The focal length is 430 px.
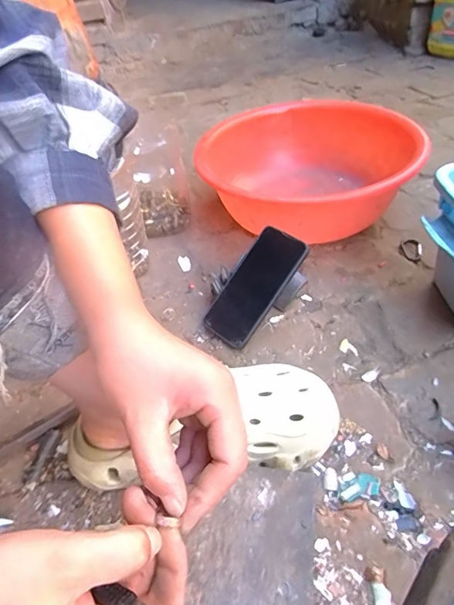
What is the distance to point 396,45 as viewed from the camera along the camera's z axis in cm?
135.0

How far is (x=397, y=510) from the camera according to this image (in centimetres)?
38.6

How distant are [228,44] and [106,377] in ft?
5.38

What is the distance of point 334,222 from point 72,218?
44.1 cm

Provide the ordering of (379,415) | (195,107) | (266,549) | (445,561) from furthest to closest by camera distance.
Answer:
(195,107) → (379,415) → (266,549) → (445,561)

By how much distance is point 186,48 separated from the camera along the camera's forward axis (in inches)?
63.56

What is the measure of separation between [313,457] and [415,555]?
0.360 ft

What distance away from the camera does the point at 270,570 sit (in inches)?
12.22

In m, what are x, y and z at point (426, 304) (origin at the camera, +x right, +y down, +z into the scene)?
(0.264, 0.003, 0.567)

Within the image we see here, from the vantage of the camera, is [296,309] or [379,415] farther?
[296,309]

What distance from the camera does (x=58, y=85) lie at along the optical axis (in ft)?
0.92

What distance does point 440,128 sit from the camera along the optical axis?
95.3 centimetres

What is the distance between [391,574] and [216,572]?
0.472 feet

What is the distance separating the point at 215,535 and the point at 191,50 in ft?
5.56

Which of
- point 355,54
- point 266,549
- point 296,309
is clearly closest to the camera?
point 266,549

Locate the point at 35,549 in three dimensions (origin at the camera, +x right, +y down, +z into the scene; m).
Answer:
(-0.085, 0.109, 0.190)

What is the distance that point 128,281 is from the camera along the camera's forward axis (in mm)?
285

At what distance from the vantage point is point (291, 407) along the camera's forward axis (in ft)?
1.32

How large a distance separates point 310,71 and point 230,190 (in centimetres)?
95.2

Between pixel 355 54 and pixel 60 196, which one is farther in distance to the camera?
pixel 355 54

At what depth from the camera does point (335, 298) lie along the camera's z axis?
1.963 ft

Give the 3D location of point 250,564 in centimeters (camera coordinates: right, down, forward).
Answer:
(1.7, 19.2, 31.4)

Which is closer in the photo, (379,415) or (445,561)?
(445,561)
